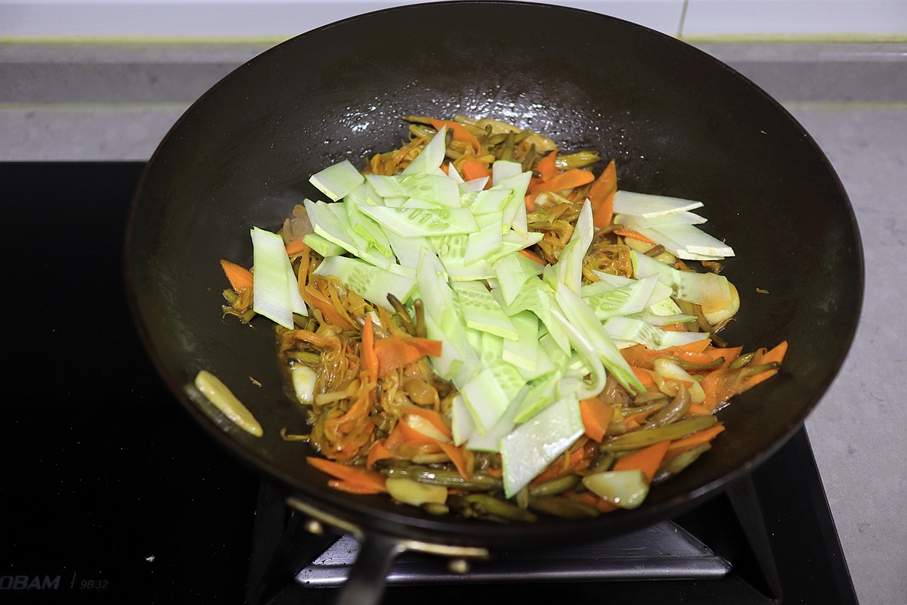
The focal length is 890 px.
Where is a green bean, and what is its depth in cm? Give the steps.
Position in the image: (441, 477)
Endpoints: (376, 465), (499, 485)
Span in the image = √((499 - 376)² + (485 - 465)²) = 125 px
Real span ≈ 5.5 cm
Distance from the camera = focal length · real span / span in the image = 890 · 5.5 / 125 = 39.2 cm
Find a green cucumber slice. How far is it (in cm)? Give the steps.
Position in the image: (540, 442)
Endpoints: (504, 494), (579, 401)
Span in the image = √((579 - 504)² + (494 - 401)²) = 119 px
Real span ≈ 5.1 cm
Distance from the camera = focal length · real span / span in the image = 890 · 5.1 / 119 = 38.1 cm
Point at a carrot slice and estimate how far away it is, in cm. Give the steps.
Position in the image: (349, 473)
Endpoints: (305, 459), (384, 483)
Span in the image = √((384 - 305)² + (483 - 459)²) = 83 px
Real span ≈ 3.5 cm
Distance from the camera = focal length · real span / span in the image = 890 · 3.5 / 83 = 37.5 cm
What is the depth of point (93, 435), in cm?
44.0
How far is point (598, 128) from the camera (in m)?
0.512
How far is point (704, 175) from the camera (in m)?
0.481
